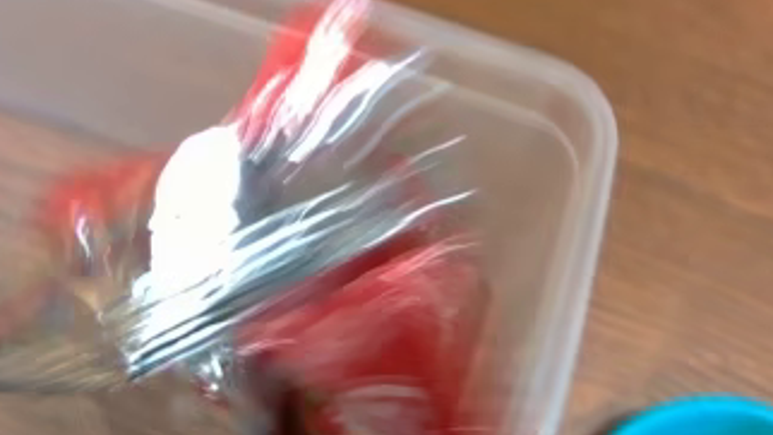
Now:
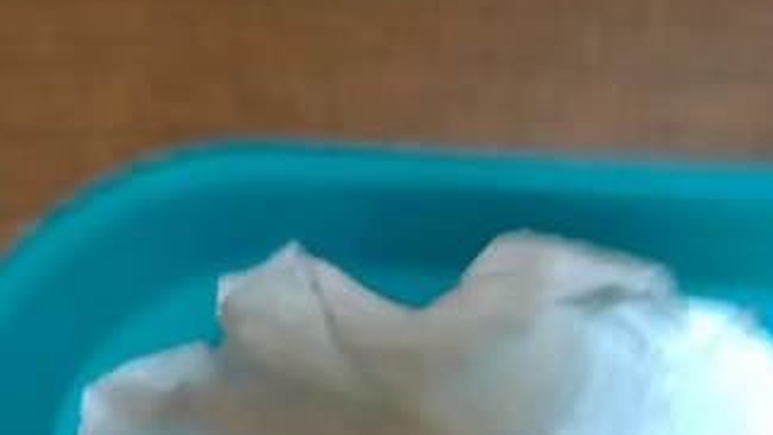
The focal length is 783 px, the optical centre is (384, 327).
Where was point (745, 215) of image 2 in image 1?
out of view
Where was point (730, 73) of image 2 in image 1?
out of view
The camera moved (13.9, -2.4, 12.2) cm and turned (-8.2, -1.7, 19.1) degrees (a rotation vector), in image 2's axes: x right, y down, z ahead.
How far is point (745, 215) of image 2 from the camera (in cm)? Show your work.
In image 1: out of view, so can't triangulate
Depth ≈ 10.9 cm
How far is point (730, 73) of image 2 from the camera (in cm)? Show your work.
In image 1: out of view, so can't triangulate
Depth ≈ 12.8 cm
